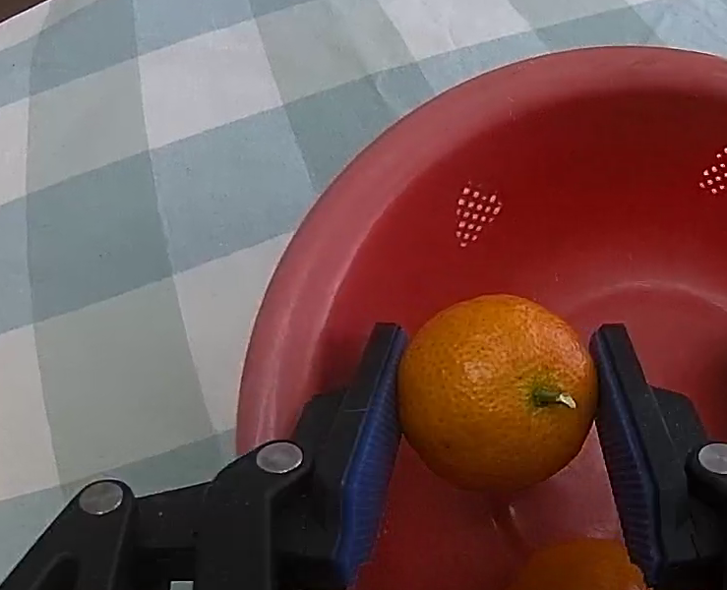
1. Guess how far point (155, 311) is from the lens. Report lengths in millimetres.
188 millimeters.
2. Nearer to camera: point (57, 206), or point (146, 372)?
Point (146, 372).
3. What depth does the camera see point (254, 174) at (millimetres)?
208 millimeters.
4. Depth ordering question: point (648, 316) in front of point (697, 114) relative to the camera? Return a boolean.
False
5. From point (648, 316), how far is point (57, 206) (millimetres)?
209 millimeters.
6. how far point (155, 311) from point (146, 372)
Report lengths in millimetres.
20 millimeters.
